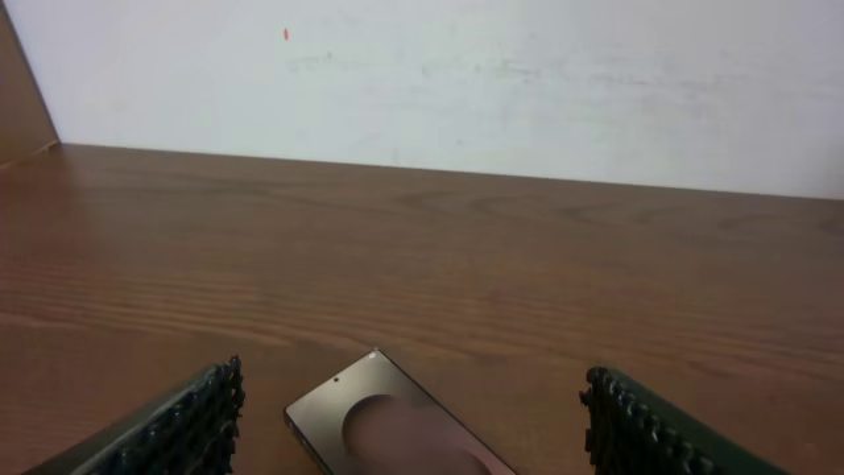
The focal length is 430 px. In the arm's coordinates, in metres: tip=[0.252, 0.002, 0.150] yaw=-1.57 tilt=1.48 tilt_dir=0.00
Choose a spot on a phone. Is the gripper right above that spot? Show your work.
Phone: at (373, 428)
Spot straight below the gripper: below the image
Error right in the image ~ -0.020 m
Error up in the image ~ 0.096 m
Image right, in the arm's axes = (cos(yaw), sin(yaw)) = (cos(-1.57), sin(-1.57)) = (0.001, -1.000)
Image up, in the arm's axes = (-sin(yaw), cos(yaw)) = (1.000, 0.001)
Move = error right * image right + error up * image up = -0.020 * (0.001, -1.000) + 0.096 * (1.000, 0.001) = (0.096, 0.020) m
Goal = tip + move = (0.252, 0.002) + (0.096, 0.020) = (0.348, 0.022) m
Distance to move = sqrt(0.096**2 + 0.020**2) = 0.098 m
Lined up (within 0.02 m)? 0.098 >= 0.02, so no
